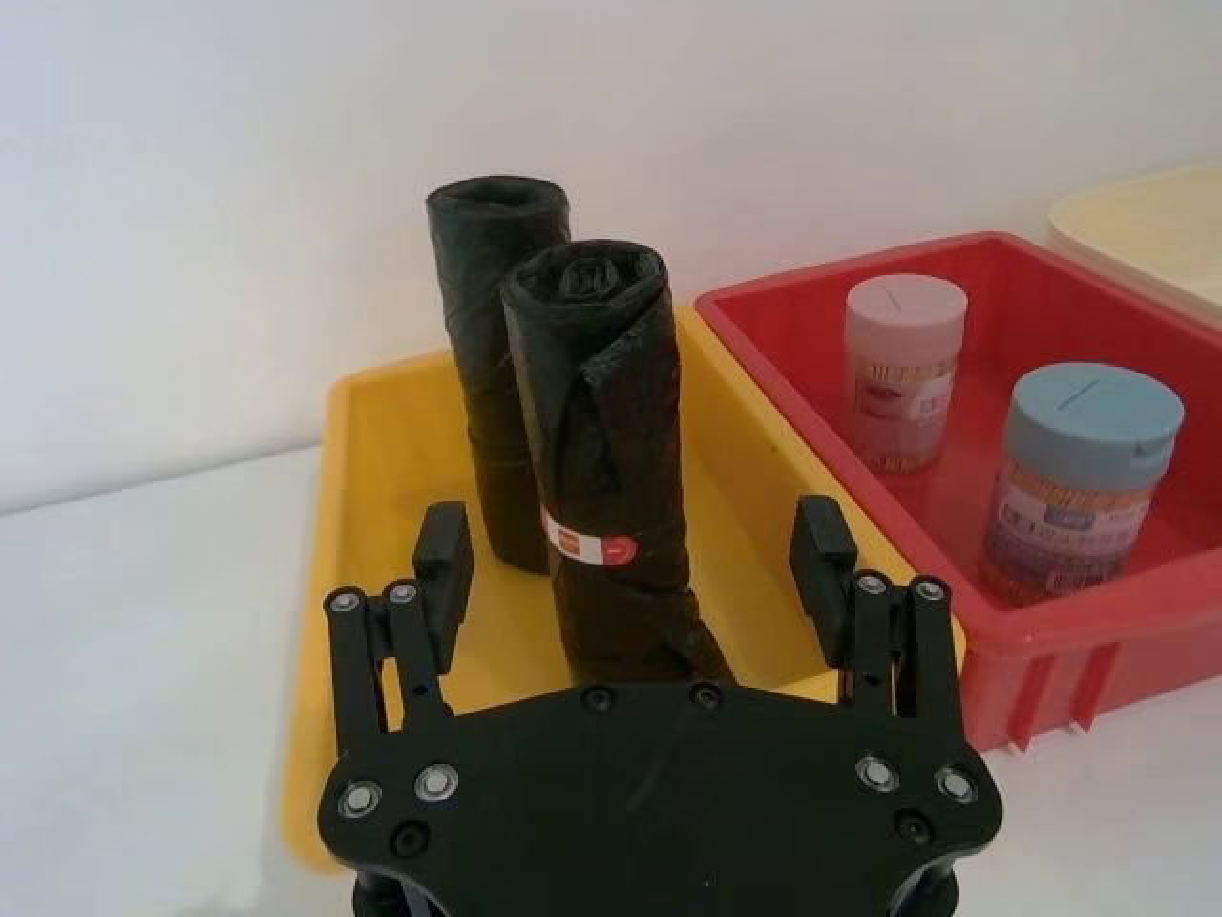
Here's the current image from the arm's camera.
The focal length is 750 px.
Given the pink-lidded jar located at (905, 316) and the blue lid, the farther one from the lens is the pink-lidded jar.
The image puts the slimmer roll located at (587, 304) at a depth of 17.0 cm.
The span of the pink-lidded jar located at (905, 316) from edge to edge is 4.4 cm.
Physically, the pink-lidded jar located at (905, 316) is about 9.1 cm in length.
Looking through the camera, the yellow bin located at (396, 459) is about 39.4 cm away.
